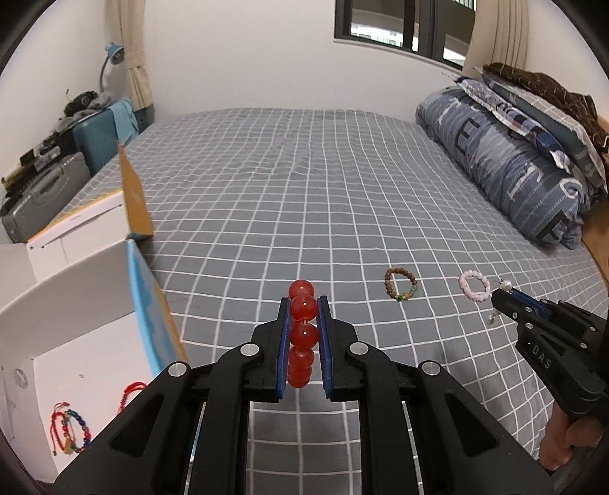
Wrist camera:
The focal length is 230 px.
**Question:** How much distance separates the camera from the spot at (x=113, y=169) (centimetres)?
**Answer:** Estimated at 64.0 centimetres.

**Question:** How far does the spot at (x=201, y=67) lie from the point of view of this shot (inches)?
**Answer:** It's about 31.7 inches away.

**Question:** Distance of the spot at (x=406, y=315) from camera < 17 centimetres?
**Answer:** No.

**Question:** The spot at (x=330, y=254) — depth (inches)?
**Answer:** Somewhere near 15.0 inches.

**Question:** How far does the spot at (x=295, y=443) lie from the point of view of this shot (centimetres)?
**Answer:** It's about 17.8 centimetres away.

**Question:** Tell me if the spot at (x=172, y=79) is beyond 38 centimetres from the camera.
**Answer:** Yes.

